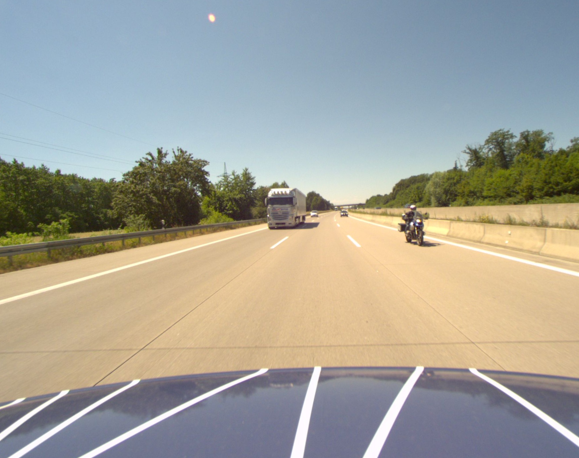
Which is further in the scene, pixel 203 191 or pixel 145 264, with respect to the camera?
pixel 203 191

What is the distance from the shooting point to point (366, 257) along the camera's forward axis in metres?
10.3

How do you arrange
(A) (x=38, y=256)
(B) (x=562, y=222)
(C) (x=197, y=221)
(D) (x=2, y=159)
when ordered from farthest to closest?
(D) (x=2, y=159) → (C) (x=197, y=221) → (A) (x=38, y=256) → (B) (x=562, y=222)

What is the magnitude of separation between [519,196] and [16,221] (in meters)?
103

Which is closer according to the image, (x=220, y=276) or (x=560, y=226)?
(x=220, y=276)

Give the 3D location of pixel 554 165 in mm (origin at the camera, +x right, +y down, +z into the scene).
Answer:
(37853, -9000, 39315)

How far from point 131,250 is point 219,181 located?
128 ft

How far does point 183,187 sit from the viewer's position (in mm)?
30039

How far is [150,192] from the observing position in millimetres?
29466

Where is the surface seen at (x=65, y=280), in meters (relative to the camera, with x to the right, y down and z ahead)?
(-5.98, 1.35, 8.84)

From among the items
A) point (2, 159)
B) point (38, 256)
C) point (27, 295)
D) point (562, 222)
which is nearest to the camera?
point (27, 295)

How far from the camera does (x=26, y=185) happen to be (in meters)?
84.2

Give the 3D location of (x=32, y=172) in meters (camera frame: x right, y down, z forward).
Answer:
(-67.05, -14.96, 85.99)

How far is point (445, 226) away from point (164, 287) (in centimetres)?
1460

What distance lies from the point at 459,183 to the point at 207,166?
199 feet

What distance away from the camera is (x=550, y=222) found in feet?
36.4

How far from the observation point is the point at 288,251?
12864 millimetres

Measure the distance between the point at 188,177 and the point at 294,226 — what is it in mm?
11745

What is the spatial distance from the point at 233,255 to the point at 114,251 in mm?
5807

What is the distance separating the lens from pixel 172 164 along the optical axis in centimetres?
2920

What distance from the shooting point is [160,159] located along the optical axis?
96.5 ft

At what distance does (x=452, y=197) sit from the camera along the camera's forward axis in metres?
70.7

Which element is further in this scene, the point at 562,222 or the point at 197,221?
the point at 197,221
